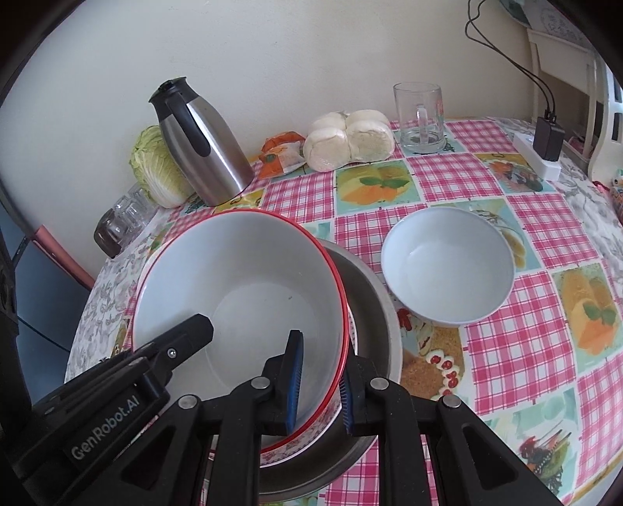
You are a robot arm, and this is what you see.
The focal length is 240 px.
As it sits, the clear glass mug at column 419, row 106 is 10.8cm tall.
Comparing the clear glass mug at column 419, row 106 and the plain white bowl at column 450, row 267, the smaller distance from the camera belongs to the plain white bowl.
